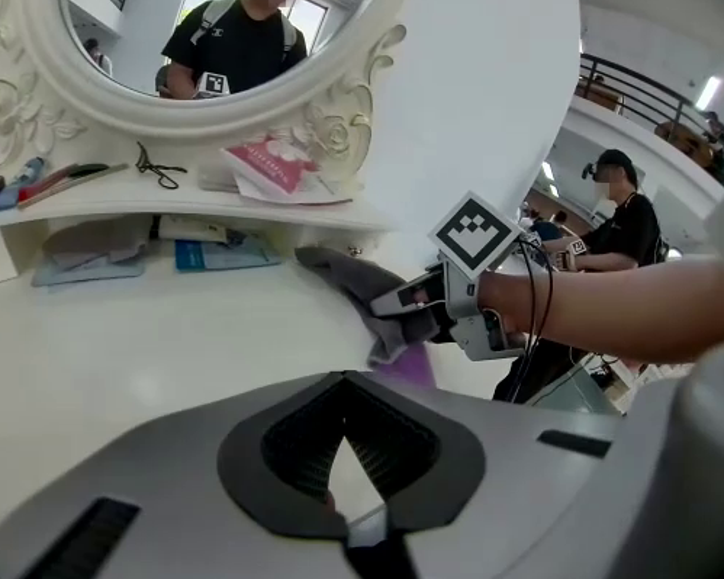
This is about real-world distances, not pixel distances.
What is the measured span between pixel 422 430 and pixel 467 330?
0.18 metres

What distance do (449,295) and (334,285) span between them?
0.18 metres

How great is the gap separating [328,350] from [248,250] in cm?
18.9

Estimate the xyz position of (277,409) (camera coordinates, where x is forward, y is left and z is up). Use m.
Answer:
(0.072, 0.030, -0.045)

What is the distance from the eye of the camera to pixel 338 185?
38.4 cm

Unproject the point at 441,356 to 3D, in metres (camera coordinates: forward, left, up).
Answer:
(0.314, -0.118, -0.099)

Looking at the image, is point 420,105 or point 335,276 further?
point 420,105

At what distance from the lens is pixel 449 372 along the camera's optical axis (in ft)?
0.98

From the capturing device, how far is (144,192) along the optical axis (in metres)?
0.15

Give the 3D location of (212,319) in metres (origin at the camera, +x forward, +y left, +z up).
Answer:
(0.200, 0.155, -0.035)

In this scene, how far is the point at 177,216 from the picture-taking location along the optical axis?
240 millimetres

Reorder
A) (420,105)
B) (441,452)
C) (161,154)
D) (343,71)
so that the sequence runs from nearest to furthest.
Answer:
(441,452), (161,154), (343,71), (420,105)

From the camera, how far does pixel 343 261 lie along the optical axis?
0.30 m

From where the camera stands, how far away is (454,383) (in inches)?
11.32

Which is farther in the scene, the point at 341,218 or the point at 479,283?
the point at 341,218

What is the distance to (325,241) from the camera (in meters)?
0.32

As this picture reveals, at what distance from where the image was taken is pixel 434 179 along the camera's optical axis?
1.934 ft

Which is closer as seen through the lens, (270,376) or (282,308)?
(270,376)

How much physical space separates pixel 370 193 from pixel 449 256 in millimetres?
361

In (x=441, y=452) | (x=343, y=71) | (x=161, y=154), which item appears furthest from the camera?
(x=343, y=71)

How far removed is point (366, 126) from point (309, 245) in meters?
0.24

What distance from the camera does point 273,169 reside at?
22.3 cm

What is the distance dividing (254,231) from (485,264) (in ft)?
1.10
